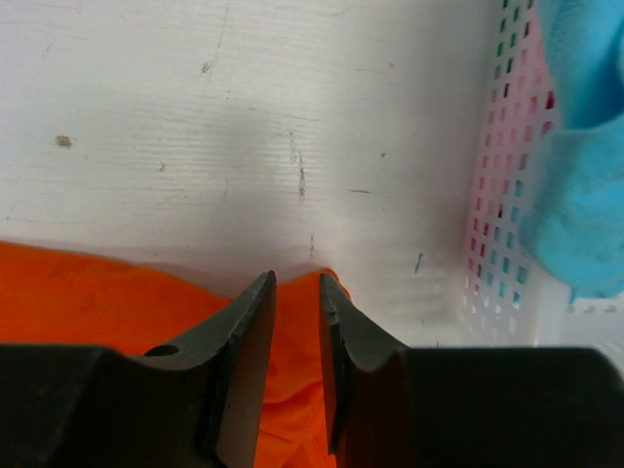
With respect to the gripper tips, the lateral displacement of the white lattice basket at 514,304 is eight centimetres to the right.
The sideways correction needed to align the end effector with the cloth at 59,296 is eleven centimetres to the left.
The axial distance from the jaws to the cloth at 59,296 is one centimetre.
The z-distance from the camera to the white lattice basket is fifteen centimetres.
